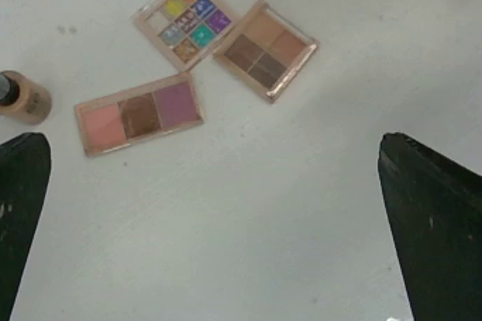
Q: relative to the small bottle near (11, 96), is the many-coloured palette near (188, 19) left or right in the picture?
A: Right.
Q: In the wrist camera image, which vertical direction is the many-coloured palette near (188, 19) from the small bottle near (11, 96)? Reply with down or up.
A: Up.
